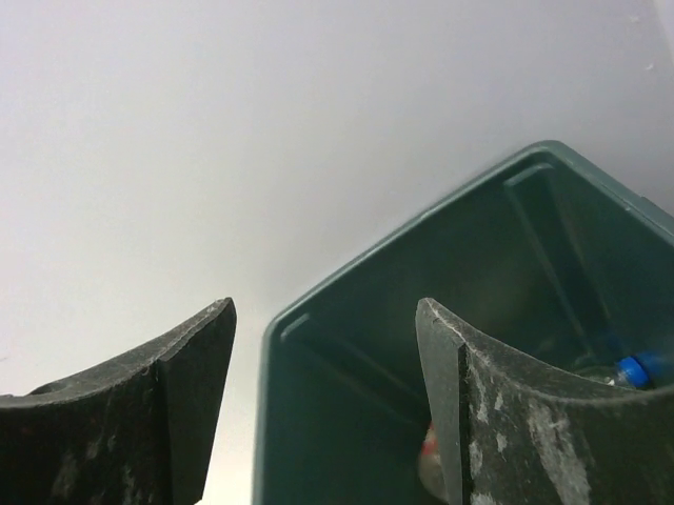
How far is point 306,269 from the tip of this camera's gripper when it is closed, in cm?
24.7

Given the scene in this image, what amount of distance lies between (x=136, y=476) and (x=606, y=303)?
0.44m

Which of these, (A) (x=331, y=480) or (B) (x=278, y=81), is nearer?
(B) (x=278, y=81)

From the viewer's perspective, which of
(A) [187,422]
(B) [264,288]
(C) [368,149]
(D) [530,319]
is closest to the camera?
(A) [187,422]

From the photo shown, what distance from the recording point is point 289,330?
1.351 feet

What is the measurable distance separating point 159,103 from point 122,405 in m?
0.28

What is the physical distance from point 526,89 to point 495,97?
2.5 cm

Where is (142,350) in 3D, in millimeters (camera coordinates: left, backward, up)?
(47, -98, -23)

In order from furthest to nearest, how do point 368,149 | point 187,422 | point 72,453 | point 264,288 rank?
point 264,288, point 368,149, point 187,422, point 72,453

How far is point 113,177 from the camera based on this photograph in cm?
32.5

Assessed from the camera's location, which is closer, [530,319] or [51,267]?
[51,267]

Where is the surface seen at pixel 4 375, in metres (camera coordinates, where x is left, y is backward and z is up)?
(0.342, -0.416, -0.122)

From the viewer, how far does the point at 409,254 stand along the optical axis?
38.0cm

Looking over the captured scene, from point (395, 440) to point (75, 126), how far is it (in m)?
0.42

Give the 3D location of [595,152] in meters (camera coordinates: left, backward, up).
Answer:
(-0.224, -0.359, 0.091)

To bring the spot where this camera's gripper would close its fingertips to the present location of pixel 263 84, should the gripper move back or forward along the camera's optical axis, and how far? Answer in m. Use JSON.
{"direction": "forward", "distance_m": 0.153}

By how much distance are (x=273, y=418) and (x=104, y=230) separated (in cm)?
21.3

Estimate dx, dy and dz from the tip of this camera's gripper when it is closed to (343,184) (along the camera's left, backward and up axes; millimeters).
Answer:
(-9, -203, 80)

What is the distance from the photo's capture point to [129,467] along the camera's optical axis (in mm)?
77

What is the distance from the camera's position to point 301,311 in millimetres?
407

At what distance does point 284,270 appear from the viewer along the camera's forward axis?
0.39m

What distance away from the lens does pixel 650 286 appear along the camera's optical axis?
0.918 feet

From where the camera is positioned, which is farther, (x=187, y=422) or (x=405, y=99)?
(x=405, y=99)

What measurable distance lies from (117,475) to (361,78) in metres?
0.30

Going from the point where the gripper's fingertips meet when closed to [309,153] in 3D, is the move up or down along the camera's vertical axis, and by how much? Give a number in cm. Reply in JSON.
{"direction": "up", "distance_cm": 10.2}

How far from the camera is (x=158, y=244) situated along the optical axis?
362 millimetres

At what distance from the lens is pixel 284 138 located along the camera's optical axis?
325 millimetres
